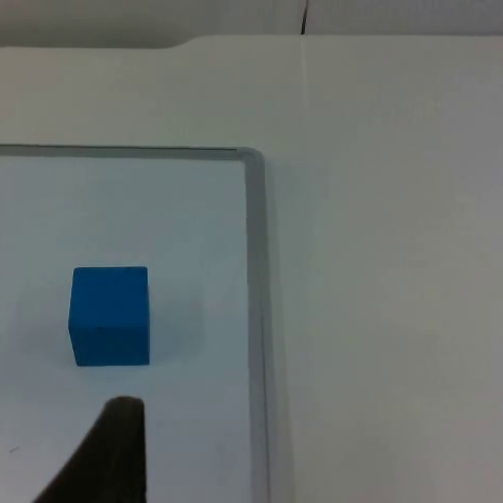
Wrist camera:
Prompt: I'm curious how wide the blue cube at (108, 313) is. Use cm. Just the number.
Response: 4.9

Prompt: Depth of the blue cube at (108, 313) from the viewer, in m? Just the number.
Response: 0.395

